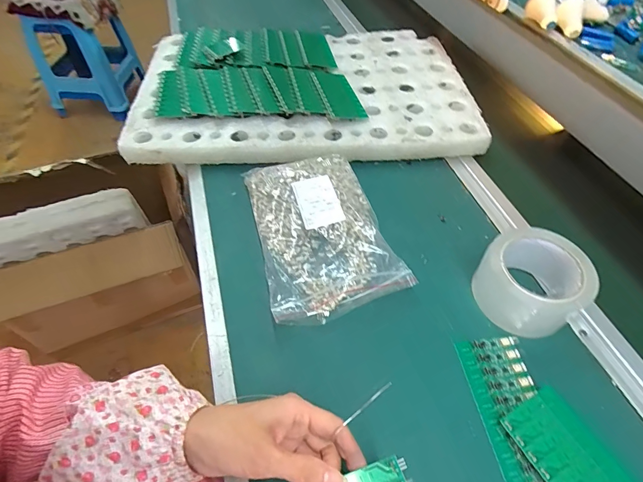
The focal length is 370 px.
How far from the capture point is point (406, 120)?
1.925ft

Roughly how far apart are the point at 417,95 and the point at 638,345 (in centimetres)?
52.2

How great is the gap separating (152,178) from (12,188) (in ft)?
1.195

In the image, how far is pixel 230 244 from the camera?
482 millimetres

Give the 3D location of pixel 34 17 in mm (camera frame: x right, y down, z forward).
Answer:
(-1357, -1058, 1750)

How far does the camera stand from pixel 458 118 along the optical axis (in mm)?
593

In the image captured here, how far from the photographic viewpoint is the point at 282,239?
0.461m

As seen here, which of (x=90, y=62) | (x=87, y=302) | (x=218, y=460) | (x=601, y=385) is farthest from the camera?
(x=90, y=62)

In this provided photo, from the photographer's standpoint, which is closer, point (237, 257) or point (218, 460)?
point (218, 460)

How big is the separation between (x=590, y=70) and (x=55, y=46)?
8.664 ft

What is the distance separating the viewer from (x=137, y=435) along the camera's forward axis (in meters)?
0.268

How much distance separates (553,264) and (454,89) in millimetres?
378

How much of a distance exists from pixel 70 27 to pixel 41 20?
0.433 ft

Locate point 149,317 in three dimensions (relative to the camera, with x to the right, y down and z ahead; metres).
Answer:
(-0.561, 0.249, 1.208)

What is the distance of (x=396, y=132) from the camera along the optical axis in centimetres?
57.1

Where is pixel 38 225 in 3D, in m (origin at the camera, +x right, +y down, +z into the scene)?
(-0.585, -0.031, 0.765)

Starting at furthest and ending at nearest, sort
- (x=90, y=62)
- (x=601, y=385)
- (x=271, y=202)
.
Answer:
1. (x=90, y=62)
2. (x=271, y=202)
3. (x=601, y=385)

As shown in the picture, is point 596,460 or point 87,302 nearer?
point 596,460

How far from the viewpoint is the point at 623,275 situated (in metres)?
0.573

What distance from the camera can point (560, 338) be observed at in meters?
0.400

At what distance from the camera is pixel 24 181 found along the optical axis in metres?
0.963

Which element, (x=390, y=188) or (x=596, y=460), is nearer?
(x=596, y=460)

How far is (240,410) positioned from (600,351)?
0.377 meters
